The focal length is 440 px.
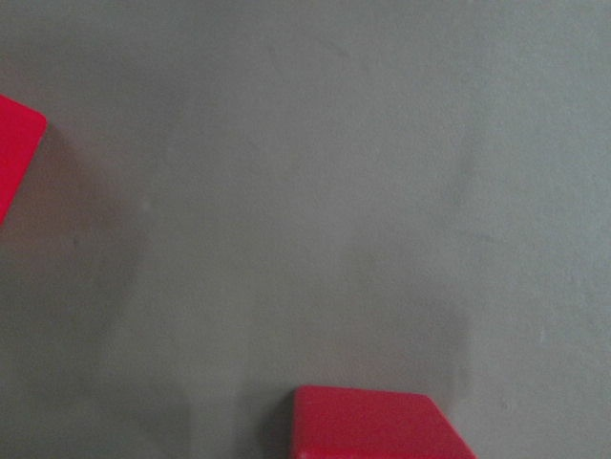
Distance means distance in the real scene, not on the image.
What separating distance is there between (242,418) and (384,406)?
0.052 metres

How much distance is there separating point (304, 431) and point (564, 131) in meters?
0.144

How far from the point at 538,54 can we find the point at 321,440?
0.520 ft

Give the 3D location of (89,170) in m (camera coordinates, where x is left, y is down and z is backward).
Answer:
(0.080, -0.023, -0.163)

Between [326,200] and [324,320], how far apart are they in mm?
45

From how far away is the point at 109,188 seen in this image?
16.3 cm

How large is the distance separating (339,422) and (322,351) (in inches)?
1.29

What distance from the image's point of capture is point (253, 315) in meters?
0.165

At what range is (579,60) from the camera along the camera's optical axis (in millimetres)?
170

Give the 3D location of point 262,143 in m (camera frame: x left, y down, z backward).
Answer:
(0.016, -0.033, -0.165)

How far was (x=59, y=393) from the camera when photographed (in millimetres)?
163

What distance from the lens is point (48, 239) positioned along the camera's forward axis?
16.3 centimetres

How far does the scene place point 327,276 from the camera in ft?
0.544

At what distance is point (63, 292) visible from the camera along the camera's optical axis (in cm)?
16.3

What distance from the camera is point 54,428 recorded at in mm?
163

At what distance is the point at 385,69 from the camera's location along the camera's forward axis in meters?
0.167

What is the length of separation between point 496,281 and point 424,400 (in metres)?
0.052

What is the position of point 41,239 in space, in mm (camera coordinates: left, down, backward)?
(97, 3, -163)
